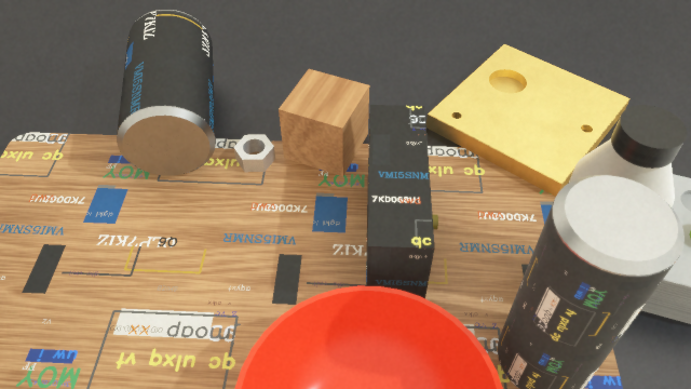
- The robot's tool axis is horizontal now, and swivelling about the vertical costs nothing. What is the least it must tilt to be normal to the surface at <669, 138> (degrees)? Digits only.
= 90
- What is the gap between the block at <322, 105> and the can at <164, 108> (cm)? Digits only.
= 4.6
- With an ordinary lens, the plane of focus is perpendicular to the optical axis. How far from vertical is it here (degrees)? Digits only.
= 50
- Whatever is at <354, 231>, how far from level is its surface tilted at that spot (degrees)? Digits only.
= 0
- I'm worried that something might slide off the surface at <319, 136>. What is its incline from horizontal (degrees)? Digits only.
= 90
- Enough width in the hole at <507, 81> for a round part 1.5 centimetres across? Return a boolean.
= True
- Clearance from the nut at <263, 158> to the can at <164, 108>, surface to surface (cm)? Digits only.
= 1.5
